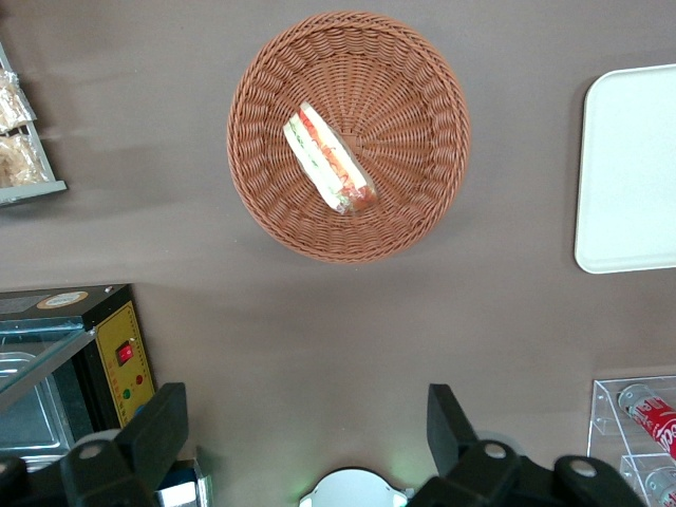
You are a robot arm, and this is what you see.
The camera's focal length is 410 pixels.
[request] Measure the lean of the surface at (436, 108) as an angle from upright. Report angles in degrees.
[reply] 27
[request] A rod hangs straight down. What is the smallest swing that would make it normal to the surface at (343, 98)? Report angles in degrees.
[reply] 3
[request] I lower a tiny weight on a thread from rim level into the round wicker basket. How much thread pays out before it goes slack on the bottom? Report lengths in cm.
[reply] 4.6
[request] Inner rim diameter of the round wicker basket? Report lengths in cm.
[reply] 27.3
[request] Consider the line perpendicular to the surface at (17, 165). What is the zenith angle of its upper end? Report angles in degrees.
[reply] 8
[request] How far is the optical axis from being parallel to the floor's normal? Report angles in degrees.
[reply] 16
